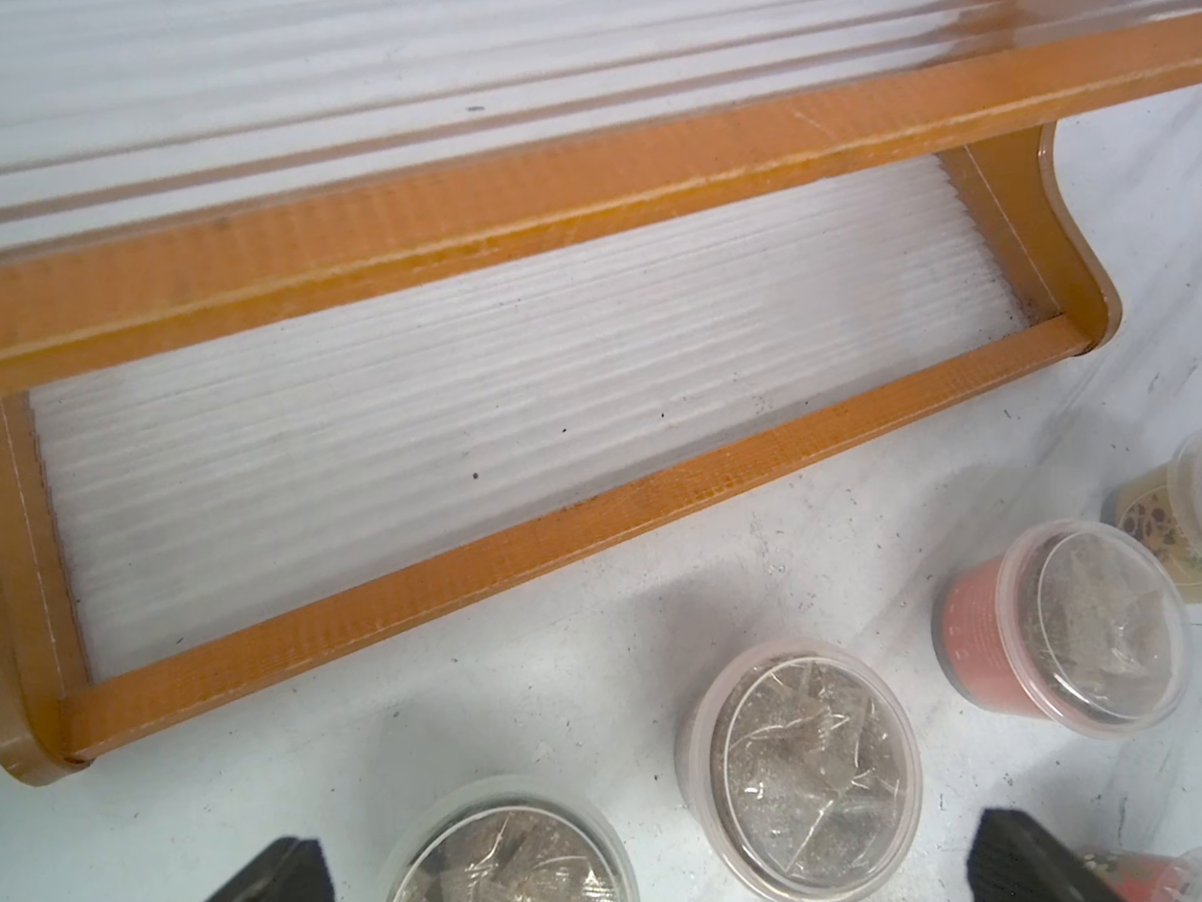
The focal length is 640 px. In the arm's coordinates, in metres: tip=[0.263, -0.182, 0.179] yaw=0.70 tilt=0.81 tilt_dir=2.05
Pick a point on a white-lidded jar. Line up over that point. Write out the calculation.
White-lidded jar: at (800, 779)
Spot straight below the gripper: (526, 784)
Error right in the picture ≈ 0.088 m
Error up in the picture ≈ 0.000 m
Picture right, in the arm's axes = (cos(yaw), sin(yaw)) = (cos(0.70), sin(0.70)) = (0.765, 0.644)
Picture up, in the arm's axes = (-sin(yaw), cos(yaw)) = (-0.644, 0.765)
Move = error right × picture right + error up × picture up = 0.088 × (0.765, 0.644) + 0.000 × (-0.644, 0.765) = (0.067, 0.057) m
New position = tip + move = (0.263, -0.182) + (0.067, 0.057) = (0.330, -0.125) m
Distance to move = √(0.067² + 0.057²) = 0.088 m
Lined up before the move (within 0.02 m)? 0.088 ≥ 0.02, so no
